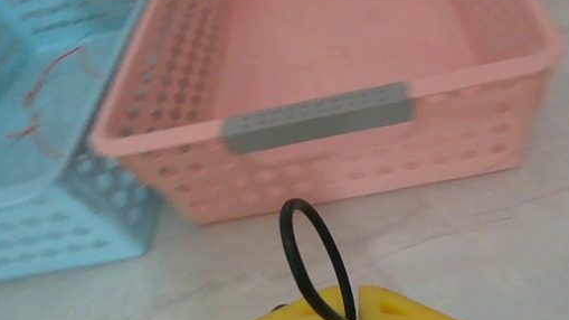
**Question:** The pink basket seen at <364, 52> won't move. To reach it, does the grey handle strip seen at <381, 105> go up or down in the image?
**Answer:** up

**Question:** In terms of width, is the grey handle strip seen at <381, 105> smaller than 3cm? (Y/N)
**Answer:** Y

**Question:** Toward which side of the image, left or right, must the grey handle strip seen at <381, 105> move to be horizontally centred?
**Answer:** left

